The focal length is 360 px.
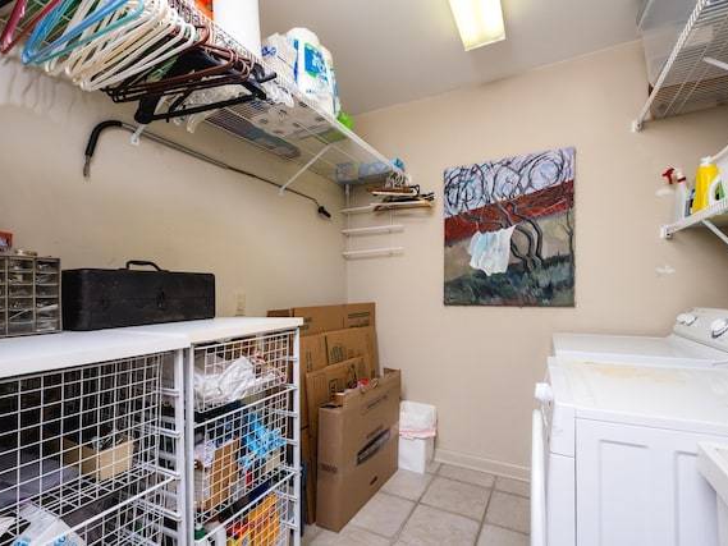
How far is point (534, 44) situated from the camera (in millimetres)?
2028

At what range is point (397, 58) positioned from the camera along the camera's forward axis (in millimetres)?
2103

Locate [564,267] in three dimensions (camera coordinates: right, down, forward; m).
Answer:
(1.15, -0.03, 2.15)

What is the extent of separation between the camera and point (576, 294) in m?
2.14

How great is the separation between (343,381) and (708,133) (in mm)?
2261

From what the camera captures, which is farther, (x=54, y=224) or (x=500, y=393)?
(x=500, y=393)

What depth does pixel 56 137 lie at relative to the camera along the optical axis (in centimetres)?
116

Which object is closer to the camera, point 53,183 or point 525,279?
point 53,183

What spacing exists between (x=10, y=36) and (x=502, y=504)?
269 cm

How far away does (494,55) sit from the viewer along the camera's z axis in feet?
6.96

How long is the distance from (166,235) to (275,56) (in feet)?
2.76

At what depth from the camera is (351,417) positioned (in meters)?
1.82

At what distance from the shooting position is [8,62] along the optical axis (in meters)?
1.05

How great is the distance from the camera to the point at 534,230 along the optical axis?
2.22 m

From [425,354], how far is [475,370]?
0.34m

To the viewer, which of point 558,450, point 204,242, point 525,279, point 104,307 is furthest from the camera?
point 525,279

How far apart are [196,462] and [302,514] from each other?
2.84 feet

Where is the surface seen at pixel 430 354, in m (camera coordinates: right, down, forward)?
(0.45, 0.56, 2.52)

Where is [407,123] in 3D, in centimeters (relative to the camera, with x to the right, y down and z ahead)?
(31, -107, 263)

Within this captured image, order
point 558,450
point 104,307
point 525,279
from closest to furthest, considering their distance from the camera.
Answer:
point 558,450
point 104,307
point 525,279

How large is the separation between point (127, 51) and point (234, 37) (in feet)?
1.10

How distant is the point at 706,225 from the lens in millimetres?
1722

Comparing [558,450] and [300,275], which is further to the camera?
[300,275]
